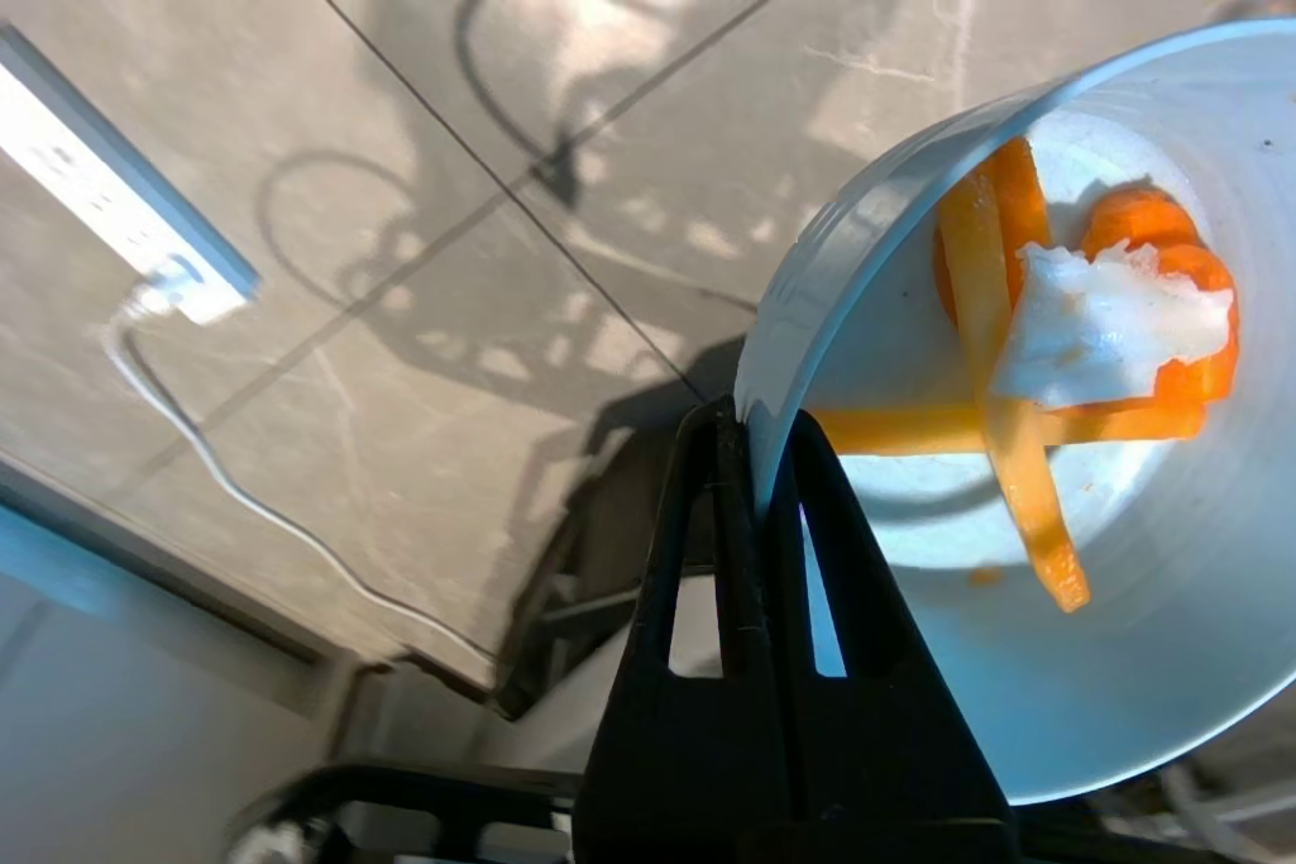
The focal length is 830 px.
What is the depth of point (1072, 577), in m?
0.143
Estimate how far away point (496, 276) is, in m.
0.642
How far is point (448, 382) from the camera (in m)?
0.720
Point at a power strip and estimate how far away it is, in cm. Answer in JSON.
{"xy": [4, 86], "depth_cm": 52.0}
